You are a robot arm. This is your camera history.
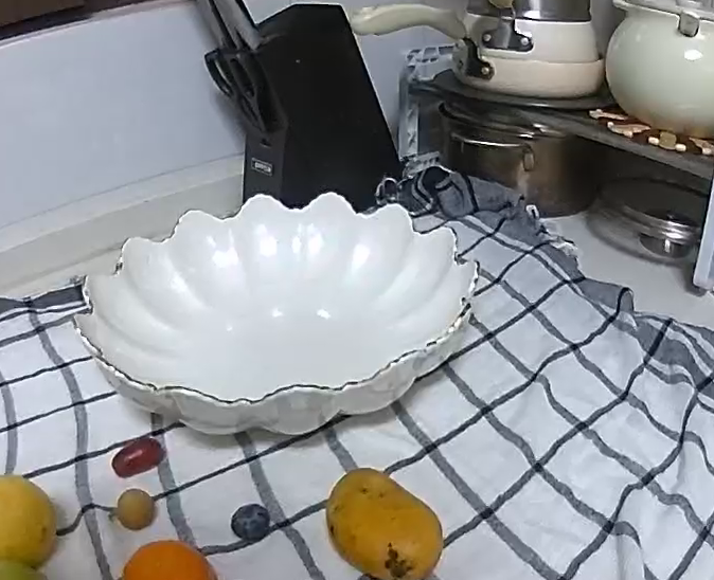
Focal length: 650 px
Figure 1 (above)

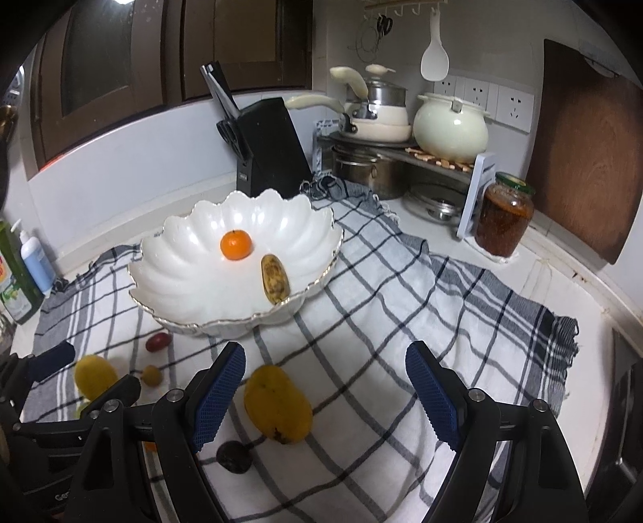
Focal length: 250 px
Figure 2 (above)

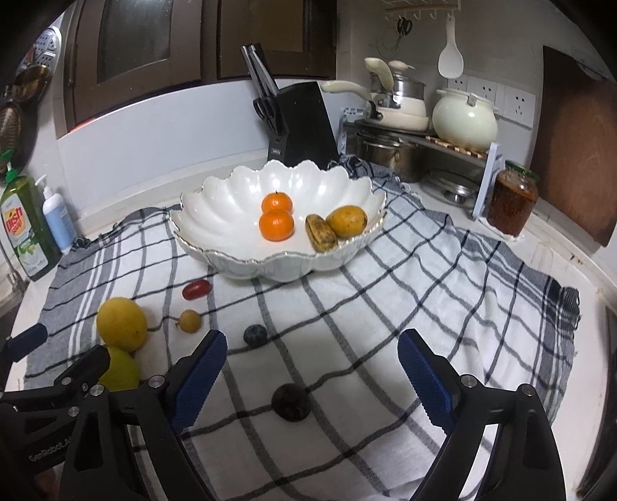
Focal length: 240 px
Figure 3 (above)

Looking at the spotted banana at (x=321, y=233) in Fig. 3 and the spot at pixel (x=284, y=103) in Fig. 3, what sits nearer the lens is the spotted banana at (x=321, y=233) in Fig. 3.
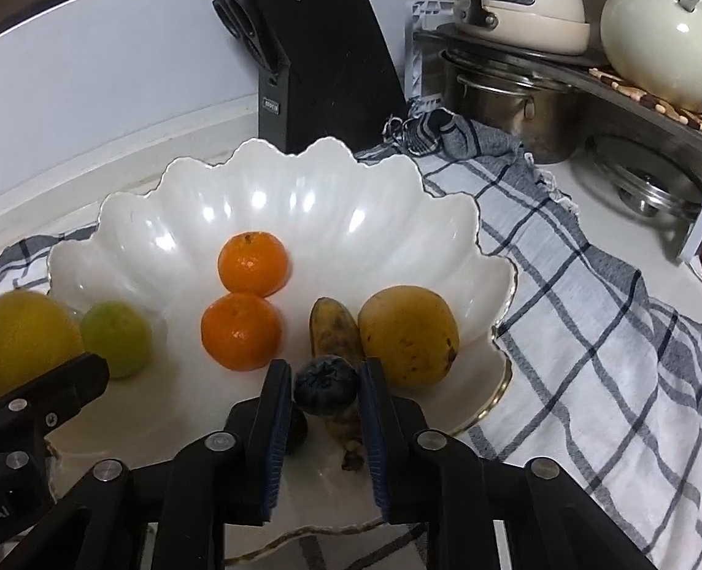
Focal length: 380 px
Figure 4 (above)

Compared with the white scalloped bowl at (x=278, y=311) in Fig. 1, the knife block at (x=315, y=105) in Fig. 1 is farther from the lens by 9.6 centimetres.
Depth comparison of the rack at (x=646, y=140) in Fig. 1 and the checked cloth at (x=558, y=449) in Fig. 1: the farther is the rack.
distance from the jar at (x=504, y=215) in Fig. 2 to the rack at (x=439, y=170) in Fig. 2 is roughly 13.9 centimetres
